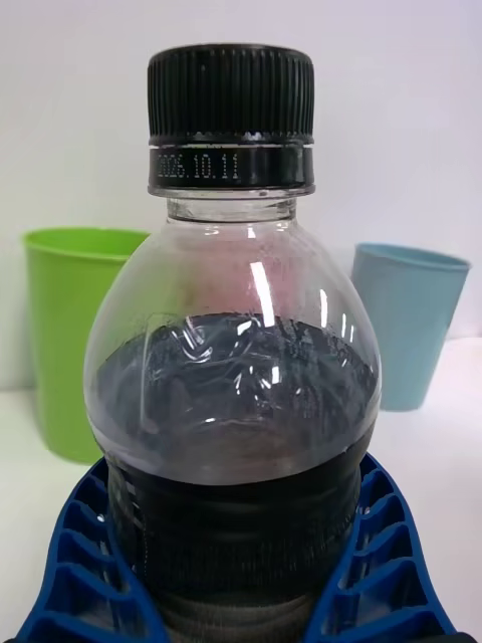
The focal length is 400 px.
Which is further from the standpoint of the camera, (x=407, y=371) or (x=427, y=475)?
(x=407, y=371)

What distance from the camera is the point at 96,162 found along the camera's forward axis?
1.559 ft

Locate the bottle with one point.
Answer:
(232, 402)

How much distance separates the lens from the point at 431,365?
563mm

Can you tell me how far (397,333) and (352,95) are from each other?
0.358 meters

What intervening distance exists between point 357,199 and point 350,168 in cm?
5.3

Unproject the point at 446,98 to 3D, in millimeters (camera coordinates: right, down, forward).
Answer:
(345, -375, 652)

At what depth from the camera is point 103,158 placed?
0.477 meters

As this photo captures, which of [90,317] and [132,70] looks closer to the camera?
[90,317]

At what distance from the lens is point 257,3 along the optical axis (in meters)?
0.486

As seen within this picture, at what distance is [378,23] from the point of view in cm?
55.9

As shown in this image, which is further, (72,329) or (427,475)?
(427,475)

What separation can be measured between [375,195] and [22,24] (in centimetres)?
53.0

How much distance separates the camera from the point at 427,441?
51.2 cm

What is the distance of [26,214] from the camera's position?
461 millimetres

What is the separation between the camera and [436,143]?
677 millimetres

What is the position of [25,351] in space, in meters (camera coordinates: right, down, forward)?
(-0.281, 0.036, 0.516)

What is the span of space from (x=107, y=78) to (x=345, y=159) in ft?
1.182
